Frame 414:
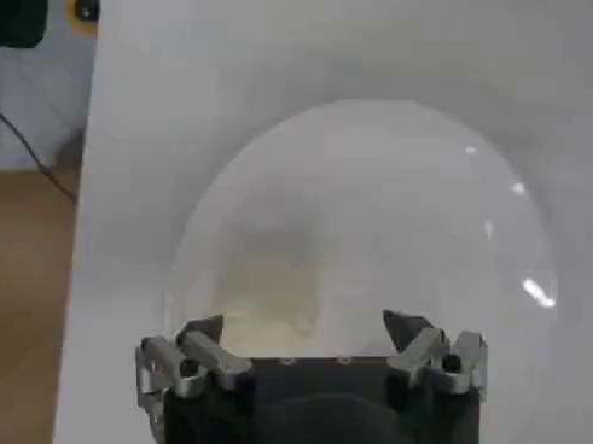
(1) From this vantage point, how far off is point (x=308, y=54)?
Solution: 0.309 meters
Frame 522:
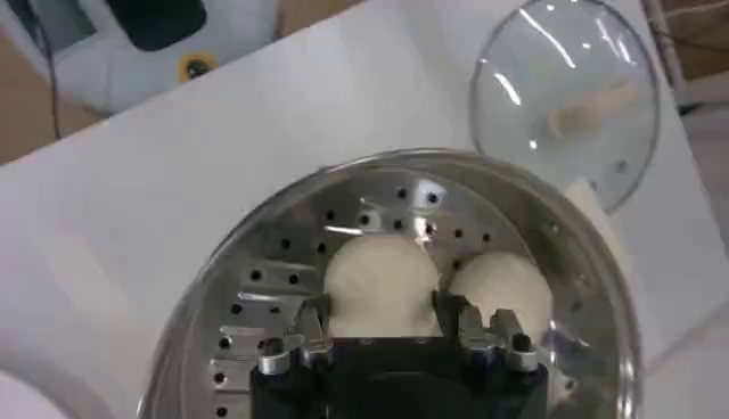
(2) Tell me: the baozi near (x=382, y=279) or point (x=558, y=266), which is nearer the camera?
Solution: The baozi near (x=382, y=279)
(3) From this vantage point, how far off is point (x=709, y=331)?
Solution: 0.538 meters
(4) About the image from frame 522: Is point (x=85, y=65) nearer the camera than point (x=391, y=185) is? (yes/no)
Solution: No
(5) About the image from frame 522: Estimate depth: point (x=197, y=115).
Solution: 0.367 meters
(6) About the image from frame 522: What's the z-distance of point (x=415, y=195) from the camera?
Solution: 0.264 meters
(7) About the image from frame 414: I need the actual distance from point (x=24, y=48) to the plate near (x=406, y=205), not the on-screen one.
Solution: 0.767 meters
